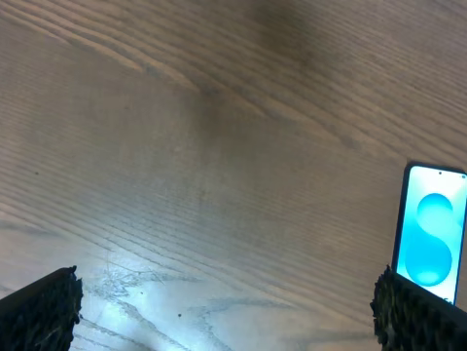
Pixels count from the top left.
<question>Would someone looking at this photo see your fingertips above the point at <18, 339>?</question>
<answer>Yes</answer>
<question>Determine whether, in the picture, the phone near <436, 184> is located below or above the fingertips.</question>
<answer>Above</answer>
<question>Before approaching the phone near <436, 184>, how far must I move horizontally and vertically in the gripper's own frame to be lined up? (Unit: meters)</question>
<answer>0.227 meters to the right, 0.088 meters down</answer>
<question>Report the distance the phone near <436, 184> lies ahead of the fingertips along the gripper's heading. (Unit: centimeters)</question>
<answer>Approximately 23.6 centimeters</answer>
